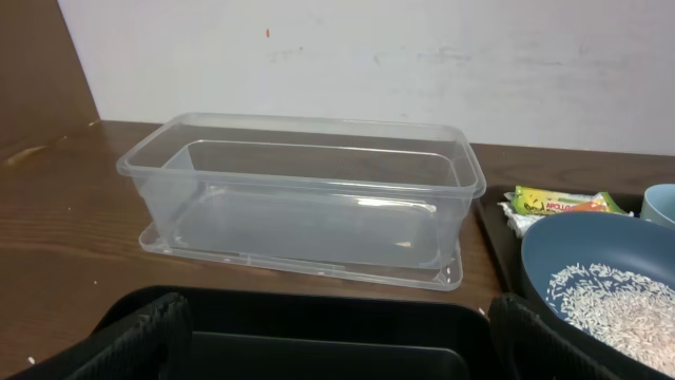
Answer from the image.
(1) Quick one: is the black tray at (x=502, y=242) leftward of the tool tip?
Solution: no
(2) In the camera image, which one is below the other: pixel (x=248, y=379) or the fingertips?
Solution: pixel (x=248, y=379)
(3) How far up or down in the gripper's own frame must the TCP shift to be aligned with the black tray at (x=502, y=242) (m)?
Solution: down: 0.136 metres
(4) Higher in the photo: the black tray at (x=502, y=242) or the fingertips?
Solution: the black tray at (x=502, y=242)
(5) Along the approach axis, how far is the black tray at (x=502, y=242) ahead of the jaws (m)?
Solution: 0.231 metres
